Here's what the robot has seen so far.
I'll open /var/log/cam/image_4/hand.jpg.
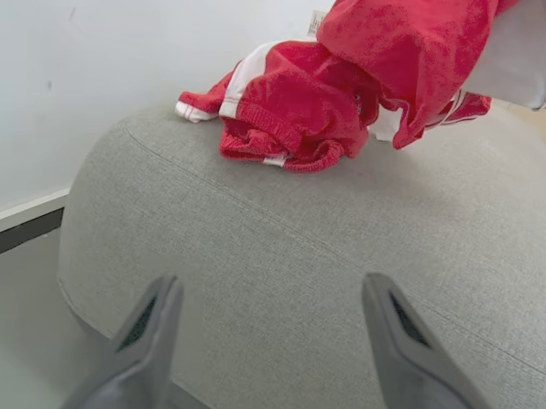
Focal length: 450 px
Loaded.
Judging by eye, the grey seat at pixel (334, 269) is 373 millimetres from the camera.
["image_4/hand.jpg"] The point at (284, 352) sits 384 millimetres from the camera.
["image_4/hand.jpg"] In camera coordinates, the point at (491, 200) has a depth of 489 millimetres.
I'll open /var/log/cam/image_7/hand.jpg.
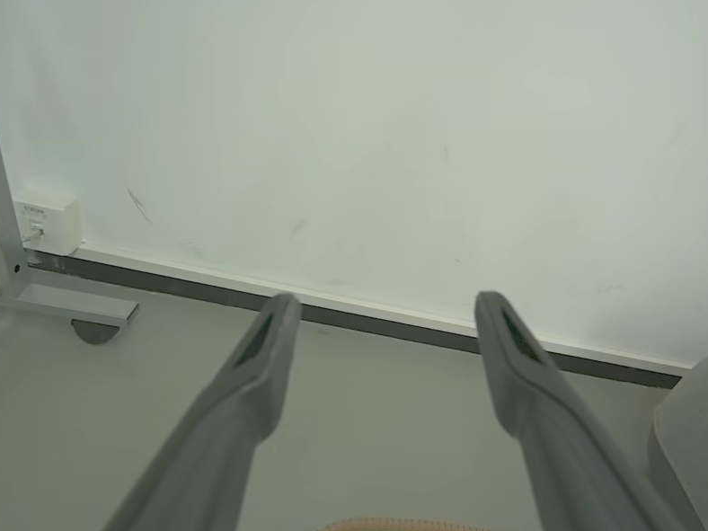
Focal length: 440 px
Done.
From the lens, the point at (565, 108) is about 610 millimetres away.
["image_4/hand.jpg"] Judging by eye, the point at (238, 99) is 413 millimetres from the camera.
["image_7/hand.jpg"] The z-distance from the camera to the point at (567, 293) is 775 millimetres.
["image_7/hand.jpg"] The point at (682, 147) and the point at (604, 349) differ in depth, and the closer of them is the point at (682, 147).
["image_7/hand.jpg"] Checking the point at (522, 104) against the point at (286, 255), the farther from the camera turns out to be the point at (286, 255).
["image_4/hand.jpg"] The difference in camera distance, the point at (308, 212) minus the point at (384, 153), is -104 millimetres.
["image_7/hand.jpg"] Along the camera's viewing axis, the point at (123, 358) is 697 millimetres out.
